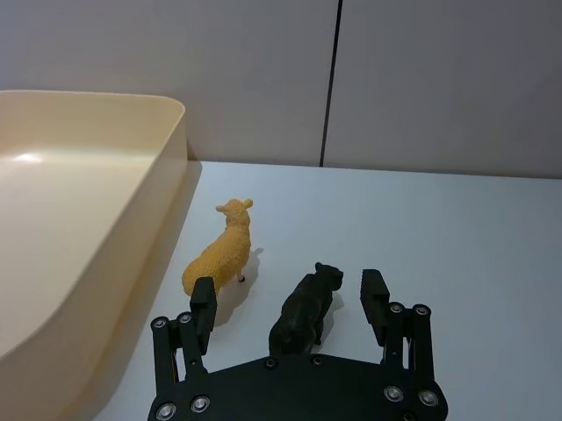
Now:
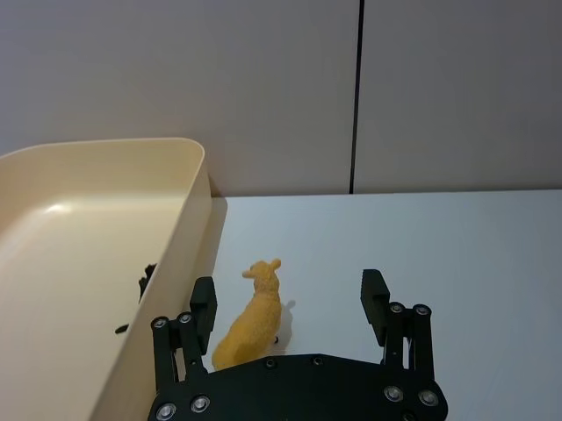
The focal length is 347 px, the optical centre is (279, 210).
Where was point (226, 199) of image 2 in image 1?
[202, 163]
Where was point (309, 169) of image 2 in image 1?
[283, 139]
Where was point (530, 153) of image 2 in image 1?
[483, 138]
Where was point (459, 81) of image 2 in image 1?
[424, 63]
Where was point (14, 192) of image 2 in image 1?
out of view
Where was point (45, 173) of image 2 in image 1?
[15, 119]
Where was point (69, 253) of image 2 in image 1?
[36, 198]
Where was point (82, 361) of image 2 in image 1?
[46, 294]
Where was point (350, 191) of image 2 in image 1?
[320, 164]
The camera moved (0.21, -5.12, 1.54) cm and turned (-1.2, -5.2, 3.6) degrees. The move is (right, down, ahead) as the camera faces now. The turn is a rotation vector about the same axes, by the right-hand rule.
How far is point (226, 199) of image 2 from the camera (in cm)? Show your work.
Match in image 1: (202, 163)
Lens distortion: small
Corrected for the turn = (202, 163) rotated by (1.2, 5.2, -3.6) degrees = (231, 160)
Disparity in y = 160 − 199 = -39 px
Pixels from centre = 160 − 210 = -50 px
Depth = (focal length × move down − pixels from centre × move ahead) ÷ disparity = (347 × (-5.12) − (-50) × 1.54) ÷ (-39) = (-1776.64 − (-77)) ÷ (-39) = -1699.64 ÷ (-39) = 43.6 cm
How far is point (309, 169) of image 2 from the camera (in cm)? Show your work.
Match in image 1: (283, 139)
Lens distortion: small
Corrected for the turn = (283, 139) rotated by (1.2, 5.2, -3.6) degrees = (310, 130)
Disparity in y = 130 − 169 = -39 px
Pixels from centre = 130 − 210 = -80 px
Depth = (focal length × move down − pixels from centre × move ahead) ÷ disparity = (347 × (-5.12) − (-80) × 1.54) ÷ (-39) = (-1776.64 − (-123.2)) ÷ (-39) = -1653.44 ÷ (-39) = 42.4 cm
